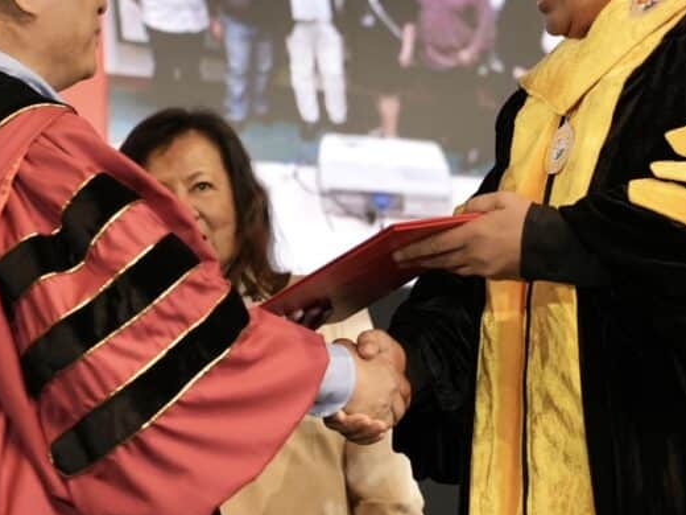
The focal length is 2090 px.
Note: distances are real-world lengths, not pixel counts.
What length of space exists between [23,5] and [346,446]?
3.64 ft

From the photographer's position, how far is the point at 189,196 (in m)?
3.81

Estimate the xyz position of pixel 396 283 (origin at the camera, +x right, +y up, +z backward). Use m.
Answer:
(0.08, -0.04, -3.05)

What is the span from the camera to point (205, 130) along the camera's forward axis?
389 cm

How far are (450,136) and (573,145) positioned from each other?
1717 mm

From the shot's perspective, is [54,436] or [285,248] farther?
[285,248]

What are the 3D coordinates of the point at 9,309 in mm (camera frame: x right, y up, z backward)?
(-422, -65, -2705)

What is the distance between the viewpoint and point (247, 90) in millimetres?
4427

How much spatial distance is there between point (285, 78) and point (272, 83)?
3 centimetres

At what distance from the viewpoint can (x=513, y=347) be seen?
114 inches

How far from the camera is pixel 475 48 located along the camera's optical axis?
184 inches

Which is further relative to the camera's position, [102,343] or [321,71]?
[321,71]

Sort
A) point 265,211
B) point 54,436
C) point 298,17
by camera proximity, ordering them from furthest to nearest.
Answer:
point 298,17, point 265,211, point 54,436

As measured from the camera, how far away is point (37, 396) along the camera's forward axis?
268cm

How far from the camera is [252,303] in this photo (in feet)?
12.2

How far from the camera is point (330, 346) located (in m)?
2.85

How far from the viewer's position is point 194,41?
4392 mm

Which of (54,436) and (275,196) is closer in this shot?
(54,436)

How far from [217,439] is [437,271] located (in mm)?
523

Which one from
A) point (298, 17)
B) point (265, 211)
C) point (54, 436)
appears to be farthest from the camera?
point (298, 17)

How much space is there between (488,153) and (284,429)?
6.43 ft

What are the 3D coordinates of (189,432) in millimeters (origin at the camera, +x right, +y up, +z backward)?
(-192, -219, -2665)

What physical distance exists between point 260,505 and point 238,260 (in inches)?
17.6
